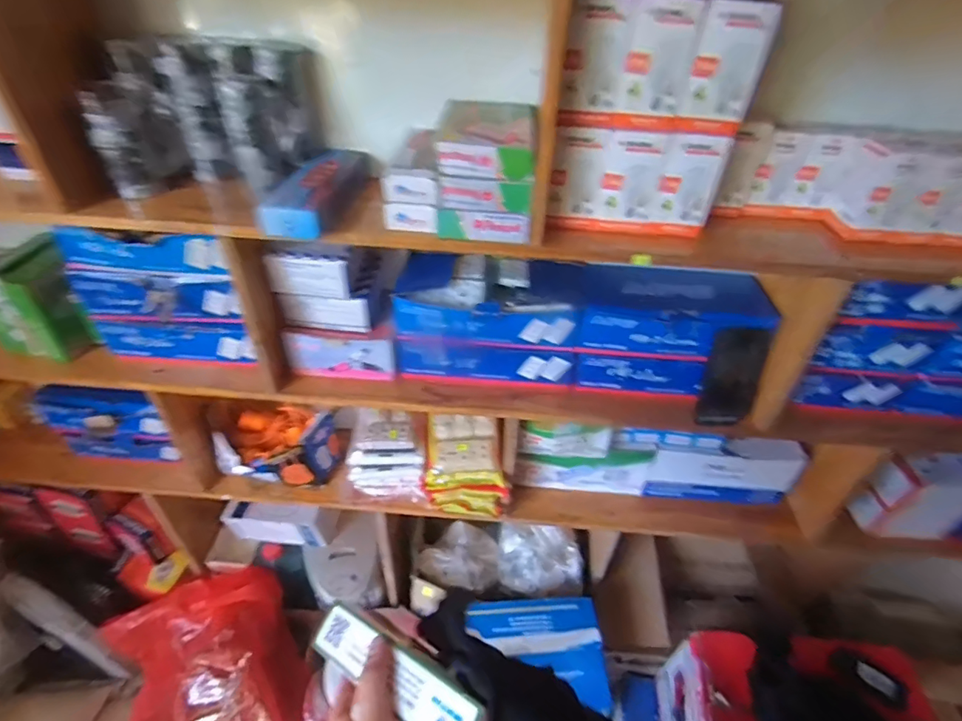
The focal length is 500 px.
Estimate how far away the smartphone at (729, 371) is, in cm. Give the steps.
Edges: (746, 327), (717, 426)
Actual size across the line of sight ≈ 16.0 cm
Size in pixels = √((746 - 717)² + (426 - 327)²) = 103 px
Depth = focal length · actual size / size in pixels = 500 · 16.0 / 103 = 77.7 cm
